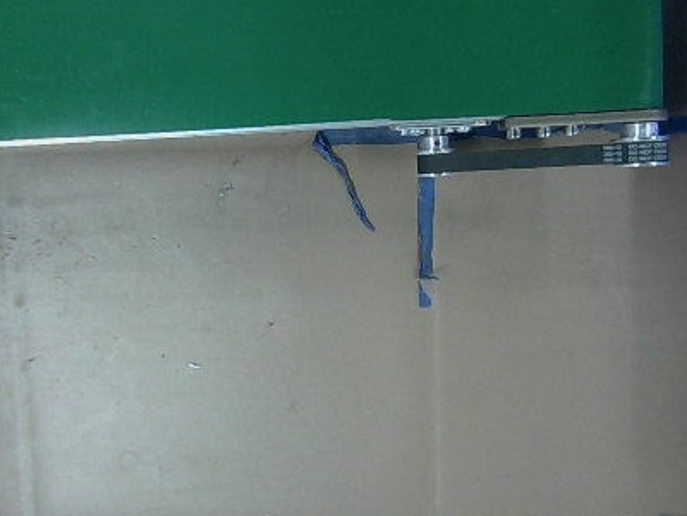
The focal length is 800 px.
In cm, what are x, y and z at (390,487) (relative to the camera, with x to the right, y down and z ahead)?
(2.9, 13.9, 48.7)

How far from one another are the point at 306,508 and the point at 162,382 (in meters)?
0.117

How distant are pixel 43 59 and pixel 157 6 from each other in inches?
2.45

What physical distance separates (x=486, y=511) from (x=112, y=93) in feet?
1.060

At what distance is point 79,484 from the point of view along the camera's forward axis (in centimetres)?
49.3

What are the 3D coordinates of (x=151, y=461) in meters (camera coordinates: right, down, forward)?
(-0.117, 0.124, 0.490)

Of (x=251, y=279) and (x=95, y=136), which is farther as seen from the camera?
(x=251, y=279)

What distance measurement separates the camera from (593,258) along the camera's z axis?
0.467 m

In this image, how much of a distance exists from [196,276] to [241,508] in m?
0.146

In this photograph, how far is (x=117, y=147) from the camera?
1.534 feet

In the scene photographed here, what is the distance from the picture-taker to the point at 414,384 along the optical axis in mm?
479

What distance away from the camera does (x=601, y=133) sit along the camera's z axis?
39.1 centimetres

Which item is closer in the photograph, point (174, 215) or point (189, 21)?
point (189, 21)

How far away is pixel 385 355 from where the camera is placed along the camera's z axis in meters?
0.478

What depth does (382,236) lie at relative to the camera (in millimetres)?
469

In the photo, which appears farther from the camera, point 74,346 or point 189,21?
point 74,346

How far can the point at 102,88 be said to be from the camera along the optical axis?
1.294 ft

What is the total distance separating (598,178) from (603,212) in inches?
0.80

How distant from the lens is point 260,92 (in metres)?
0.392

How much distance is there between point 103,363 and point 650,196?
1.108 feet

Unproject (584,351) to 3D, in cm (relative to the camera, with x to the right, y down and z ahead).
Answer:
(14.3, 5.6, 47.3)
